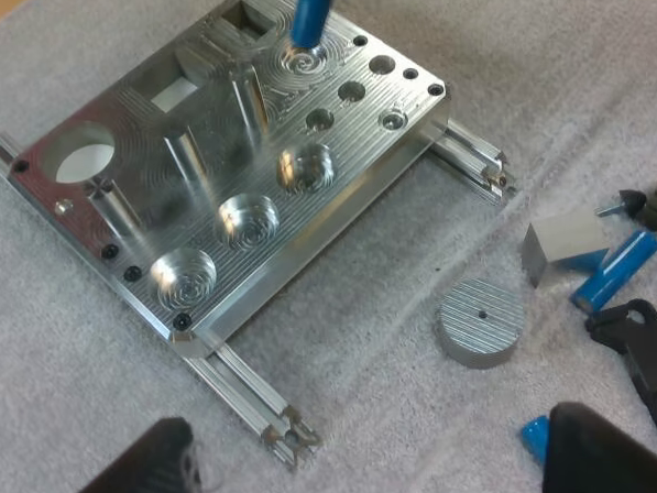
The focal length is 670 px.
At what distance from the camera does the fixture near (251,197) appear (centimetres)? 42.0
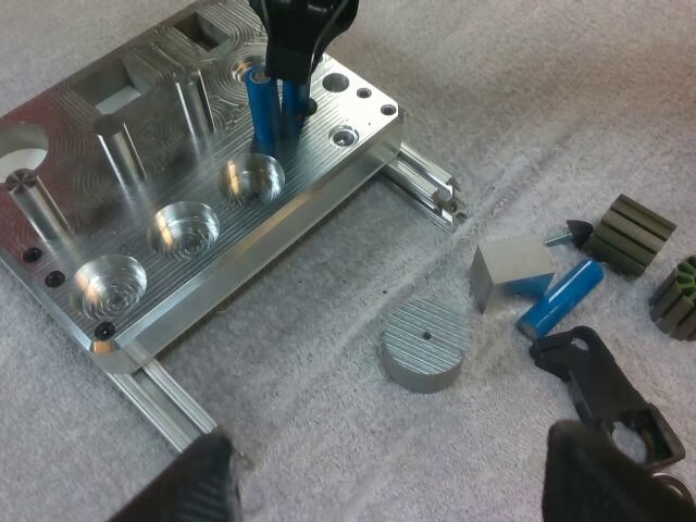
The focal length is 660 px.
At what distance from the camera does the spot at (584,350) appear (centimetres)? 40.1
